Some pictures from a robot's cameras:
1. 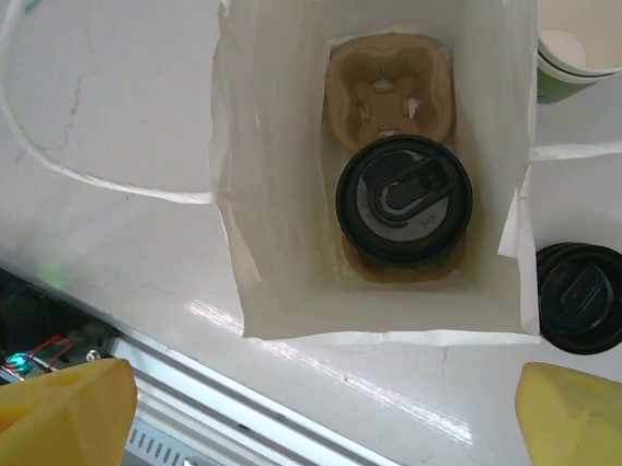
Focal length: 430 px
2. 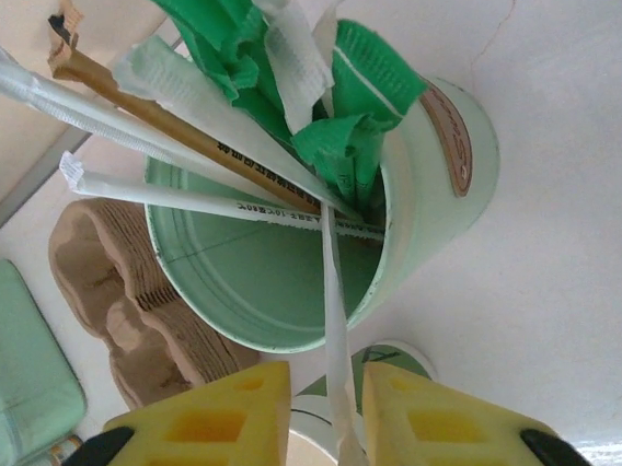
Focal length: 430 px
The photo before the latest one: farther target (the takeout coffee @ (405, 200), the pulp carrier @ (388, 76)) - the pulp carrier
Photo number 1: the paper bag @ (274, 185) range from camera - 10 inches
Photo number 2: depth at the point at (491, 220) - 10 inches
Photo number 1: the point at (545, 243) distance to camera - 15 inches
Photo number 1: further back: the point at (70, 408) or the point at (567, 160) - the point at (567, 160)
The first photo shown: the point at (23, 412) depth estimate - 3 inches
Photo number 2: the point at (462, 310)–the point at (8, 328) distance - 22 inches
